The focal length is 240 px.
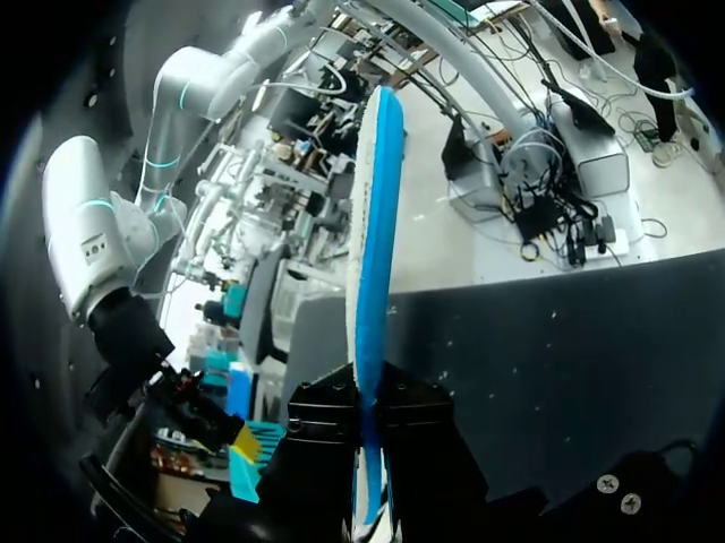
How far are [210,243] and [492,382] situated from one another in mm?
2294

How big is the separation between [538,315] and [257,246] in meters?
5.096

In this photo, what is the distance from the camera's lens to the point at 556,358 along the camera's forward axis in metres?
0.158

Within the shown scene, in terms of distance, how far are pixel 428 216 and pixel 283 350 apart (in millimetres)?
1209

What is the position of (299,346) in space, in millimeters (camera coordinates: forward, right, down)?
(631, -195, 191)

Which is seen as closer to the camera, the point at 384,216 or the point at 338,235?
the point at 384,216

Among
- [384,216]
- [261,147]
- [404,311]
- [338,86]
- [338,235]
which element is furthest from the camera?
[338,86]

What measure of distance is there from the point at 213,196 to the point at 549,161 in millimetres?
1636

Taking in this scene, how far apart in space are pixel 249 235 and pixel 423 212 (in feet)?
13.543

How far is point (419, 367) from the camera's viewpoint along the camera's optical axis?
288mm

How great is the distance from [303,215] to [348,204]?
4.506 feet

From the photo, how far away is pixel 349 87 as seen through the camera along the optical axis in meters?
2.873

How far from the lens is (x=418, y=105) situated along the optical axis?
2.074m

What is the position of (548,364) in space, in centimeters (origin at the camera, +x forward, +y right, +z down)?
(16.2, 16.3, 7.9)

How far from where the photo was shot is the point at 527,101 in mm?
689

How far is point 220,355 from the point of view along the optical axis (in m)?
1.583

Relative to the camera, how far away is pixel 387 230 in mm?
71

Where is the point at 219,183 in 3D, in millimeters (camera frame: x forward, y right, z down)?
(1095, -858, -540)

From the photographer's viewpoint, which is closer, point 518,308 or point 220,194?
point 518,308

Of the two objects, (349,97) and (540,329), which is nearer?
(540,329)

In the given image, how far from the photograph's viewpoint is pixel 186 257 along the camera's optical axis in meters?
1.067

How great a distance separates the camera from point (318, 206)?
2.378 m

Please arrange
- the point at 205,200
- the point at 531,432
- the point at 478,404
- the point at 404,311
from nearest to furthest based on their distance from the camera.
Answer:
the point at 531,432 → the point at 478,404 → the point at 404,311 → the point at 205,200
